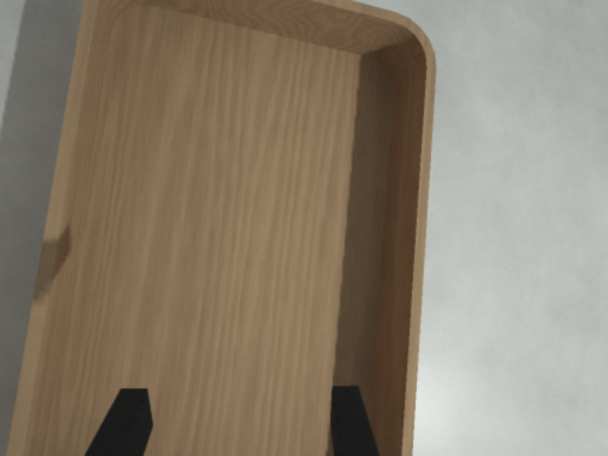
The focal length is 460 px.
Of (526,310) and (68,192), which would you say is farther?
(526,310)

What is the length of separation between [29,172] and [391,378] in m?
0.19

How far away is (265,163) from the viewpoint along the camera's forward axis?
0.775 ft

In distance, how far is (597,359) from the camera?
28.3cm

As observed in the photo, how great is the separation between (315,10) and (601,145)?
0.21 meters

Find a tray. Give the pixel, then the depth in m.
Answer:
(228, 239), 0.227 m

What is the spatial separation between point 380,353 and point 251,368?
0.07 metres

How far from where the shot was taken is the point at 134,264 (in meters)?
0.21

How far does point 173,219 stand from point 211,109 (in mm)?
58

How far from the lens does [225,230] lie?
227 mm

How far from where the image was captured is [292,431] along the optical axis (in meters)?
0.23

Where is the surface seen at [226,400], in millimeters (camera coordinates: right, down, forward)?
(-37, 82, 219)

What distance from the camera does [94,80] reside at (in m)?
0.20

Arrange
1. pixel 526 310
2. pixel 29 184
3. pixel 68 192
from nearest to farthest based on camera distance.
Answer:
pixel 68 192 → pixel 29 184 → pixel 526 310

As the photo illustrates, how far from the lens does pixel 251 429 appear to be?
221mm

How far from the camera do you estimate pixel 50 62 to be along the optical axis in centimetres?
21.6

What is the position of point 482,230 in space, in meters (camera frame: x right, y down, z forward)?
(0.104, 0.002, 0.271)
